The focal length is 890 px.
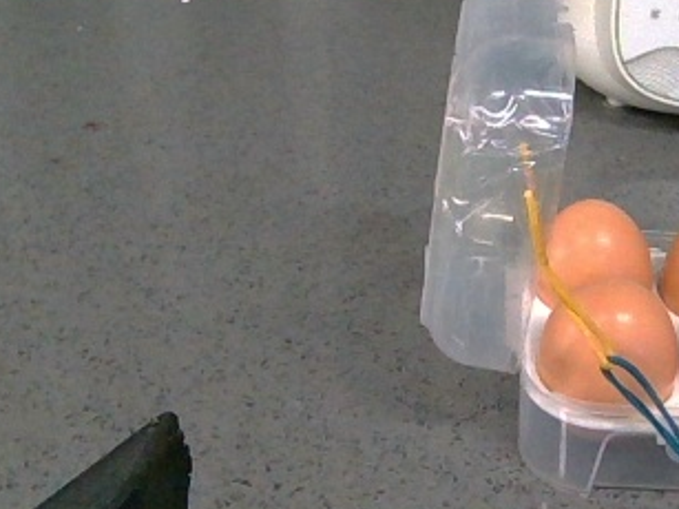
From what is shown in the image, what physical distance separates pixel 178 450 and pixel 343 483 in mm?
184

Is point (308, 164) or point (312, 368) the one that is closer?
point (312, 368)

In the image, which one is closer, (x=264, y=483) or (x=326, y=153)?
(x=264, y=483)

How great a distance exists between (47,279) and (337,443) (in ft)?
0.525

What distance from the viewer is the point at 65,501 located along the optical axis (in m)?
0.087

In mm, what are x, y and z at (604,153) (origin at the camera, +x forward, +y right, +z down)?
(482, 149, -57)

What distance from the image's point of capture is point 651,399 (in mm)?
249

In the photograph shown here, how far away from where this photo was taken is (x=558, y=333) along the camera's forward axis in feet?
0.854

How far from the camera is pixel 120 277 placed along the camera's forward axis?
38.6 centimetres

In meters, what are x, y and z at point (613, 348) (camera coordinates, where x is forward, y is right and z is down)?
(0.251, 0.080, 0.028)

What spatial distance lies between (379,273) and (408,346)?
0.054 metres

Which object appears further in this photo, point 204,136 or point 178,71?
point 178,71

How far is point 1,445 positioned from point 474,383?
0.158m

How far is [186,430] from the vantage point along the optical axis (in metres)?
0.303

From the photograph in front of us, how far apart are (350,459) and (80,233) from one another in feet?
0.634

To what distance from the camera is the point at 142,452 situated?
0.094m

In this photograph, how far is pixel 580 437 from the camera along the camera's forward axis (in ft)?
0.836

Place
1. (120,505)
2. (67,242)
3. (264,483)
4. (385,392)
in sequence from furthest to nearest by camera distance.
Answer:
(67,242) → (385,392) → (264,483) → (120,505)

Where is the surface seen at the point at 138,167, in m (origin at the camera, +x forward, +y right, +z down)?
(0.477, -0.102, -0.045)

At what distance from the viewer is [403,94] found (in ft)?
1.854

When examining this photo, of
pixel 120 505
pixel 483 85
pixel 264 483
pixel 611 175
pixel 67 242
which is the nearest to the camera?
pixel 120 505

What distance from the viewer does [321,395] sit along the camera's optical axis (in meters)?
0.315

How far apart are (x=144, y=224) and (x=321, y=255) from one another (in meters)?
0.088
